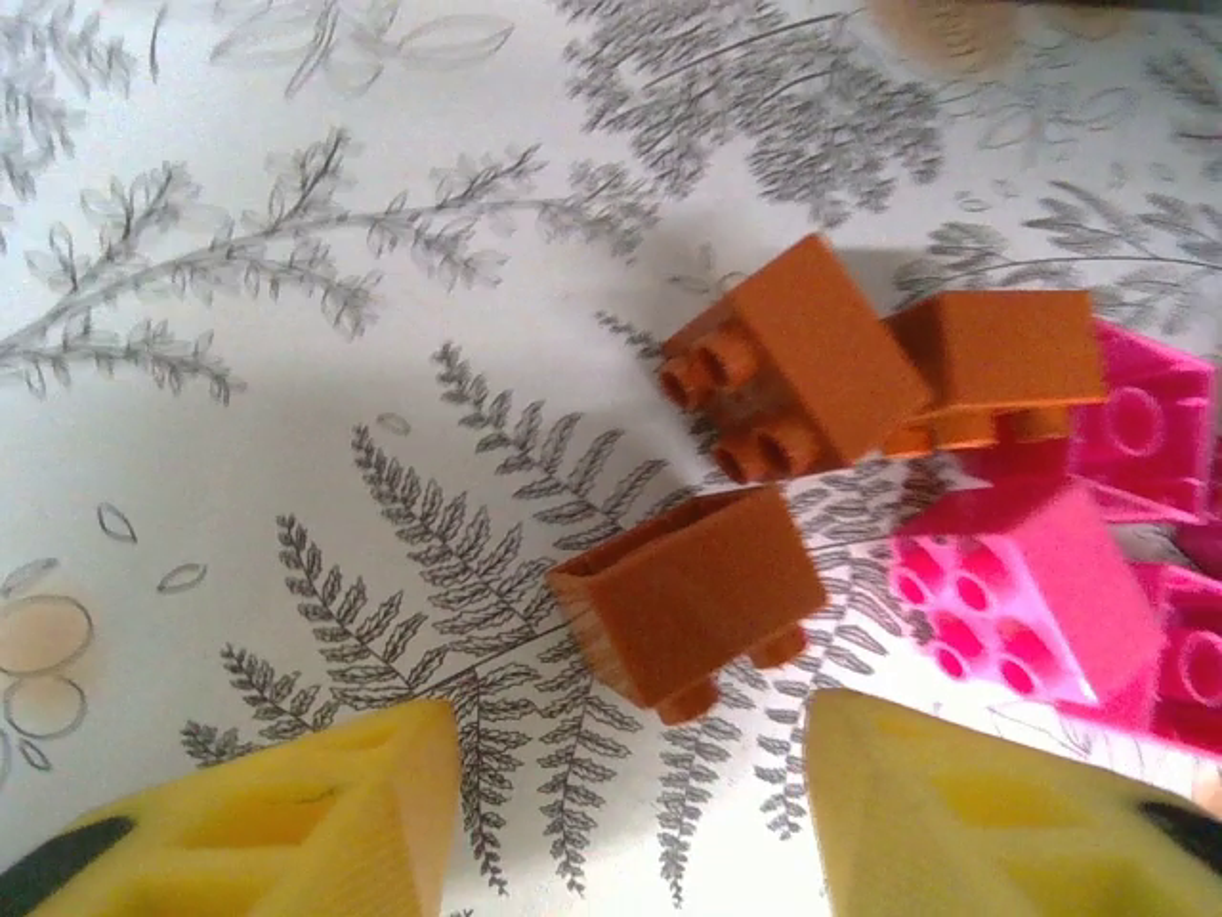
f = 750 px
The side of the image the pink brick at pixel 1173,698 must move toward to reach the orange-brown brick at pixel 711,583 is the left.
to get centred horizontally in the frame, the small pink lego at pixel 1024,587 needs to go left.
